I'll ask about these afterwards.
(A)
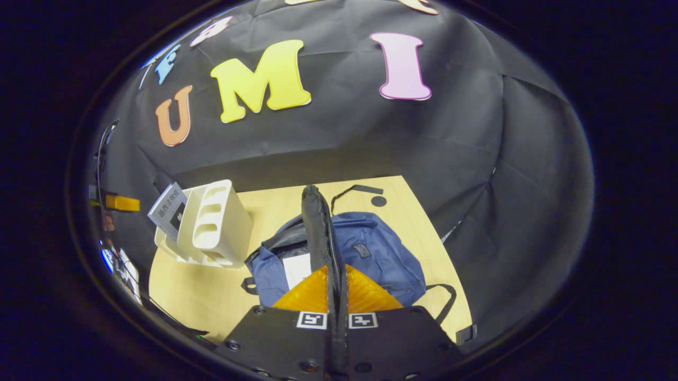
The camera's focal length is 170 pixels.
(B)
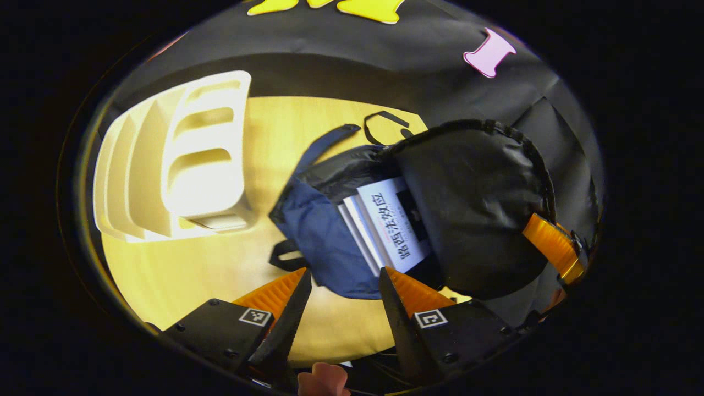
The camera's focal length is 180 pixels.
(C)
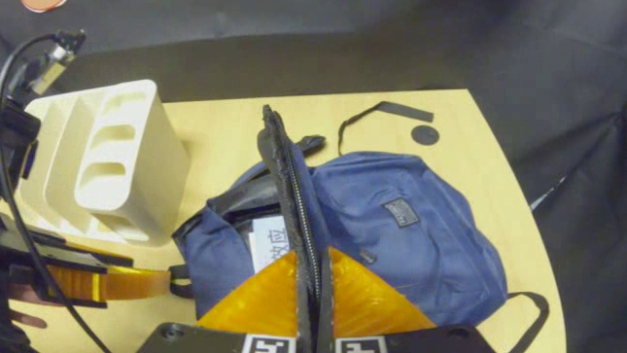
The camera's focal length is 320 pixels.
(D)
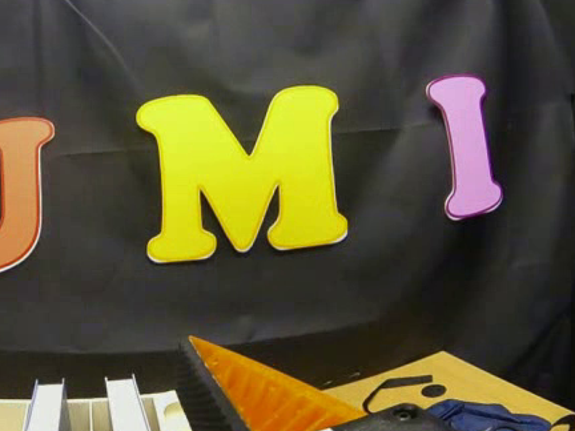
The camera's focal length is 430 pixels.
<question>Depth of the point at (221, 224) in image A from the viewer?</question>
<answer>Approx. 380mm.</answer>
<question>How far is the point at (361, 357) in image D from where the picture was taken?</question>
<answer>Approx. 748mm.</answer>
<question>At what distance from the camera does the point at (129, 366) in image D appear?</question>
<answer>Approx. 601mm.</answer>
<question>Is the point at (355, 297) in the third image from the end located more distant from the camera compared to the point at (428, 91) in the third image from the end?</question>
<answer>No.</answer>
